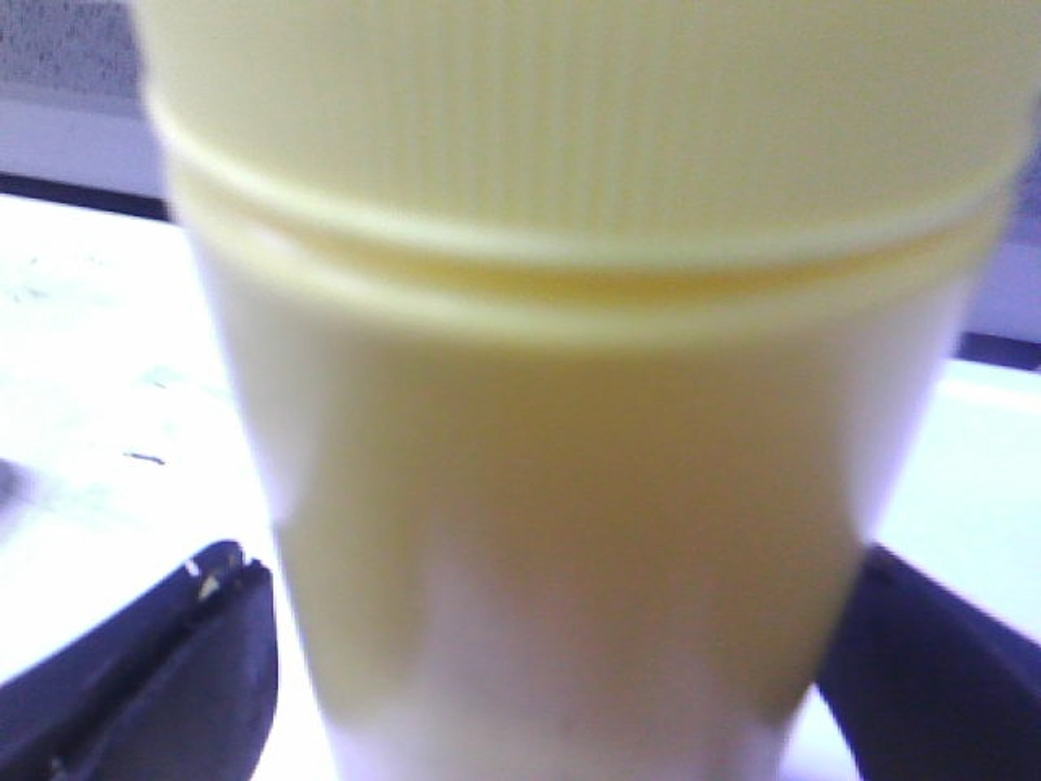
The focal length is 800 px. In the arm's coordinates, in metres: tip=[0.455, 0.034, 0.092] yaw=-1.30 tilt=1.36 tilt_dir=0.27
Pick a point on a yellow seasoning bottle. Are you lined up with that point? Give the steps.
Yellow seasoning bottle: pixel (588, 288)
Going straight down, the gripper lands at: (536, 591)
Offset right in the image ≈ 0.006 m
Offset up in the image ≈ 0.018 m
Image right, in the arm's axes = (cos(yaw), sin(yaw)) = (cos(-1.30), sin(-1.30)) = (0.267, -0.964)
Image up, in the arm's axes = (-sin(yaw), cos(yaw)) = (0.964, 0.267)
Move = offset right × image right + offset up × image up = 0.006 × (0.267, -0.964) + 0.018 × (0.964, 0.267) = (0.019, -0.001) m
Goal = tip + move = (0.455, 0.034) + (0.019, -0.001) = (0.474, 0.033) m
Distance to move = √(0.019² + (-0.001)²) = 0.019 m
Lined up (within 0.02 m)? 0.019 < 0.02, so yes
